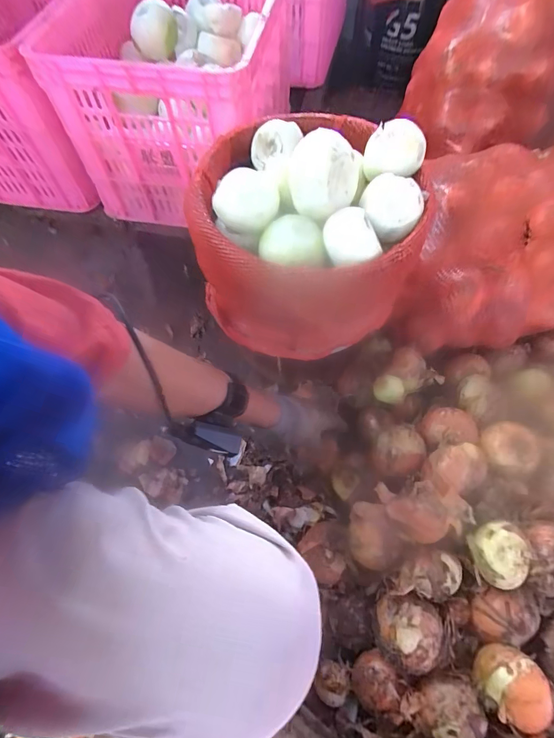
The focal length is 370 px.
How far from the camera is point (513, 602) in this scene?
46.4 centimetres

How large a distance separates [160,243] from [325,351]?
1.791ft

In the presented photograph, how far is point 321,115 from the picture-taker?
22.10 inches

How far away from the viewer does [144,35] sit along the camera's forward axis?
73.9 cm

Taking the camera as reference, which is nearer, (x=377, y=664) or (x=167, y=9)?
(x=377, y=664)

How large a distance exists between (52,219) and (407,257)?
2.904ft

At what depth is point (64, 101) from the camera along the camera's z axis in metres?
0.641

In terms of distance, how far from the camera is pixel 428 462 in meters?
0.519

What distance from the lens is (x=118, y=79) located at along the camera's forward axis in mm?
581

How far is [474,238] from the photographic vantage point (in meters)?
0.645

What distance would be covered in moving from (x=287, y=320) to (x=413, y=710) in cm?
52.3

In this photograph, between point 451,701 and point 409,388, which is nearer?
point 451,701

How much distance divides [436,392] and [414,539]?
29.3cm

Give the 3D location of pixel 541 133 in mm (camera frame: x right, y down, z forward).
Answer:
(620, -548, 881)

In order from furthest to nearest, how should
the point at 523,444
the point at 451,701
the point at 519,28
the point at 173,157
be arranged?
the point at 519,28
the point at 173,157
the point at 523,444
the point at 451,701

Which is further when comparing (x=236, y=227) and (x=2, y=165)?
(x=2, y=165)

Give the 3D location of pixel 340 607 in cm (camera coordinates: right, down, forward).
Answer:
(9.5, 35.6, 52.5)

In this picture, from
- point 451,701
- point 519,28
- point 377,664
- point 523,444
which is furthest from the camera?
point 519,28

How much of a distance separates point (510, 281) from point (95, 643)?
0.747 meters

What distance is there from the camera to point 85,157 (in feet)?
2.373

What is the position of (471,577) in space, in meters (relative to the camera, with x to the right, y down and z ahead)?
(0.275, 0.295, 0.497)

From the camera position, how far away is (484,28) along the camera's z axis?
30.86 inches

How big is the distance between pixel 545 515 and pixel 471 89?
918 mm
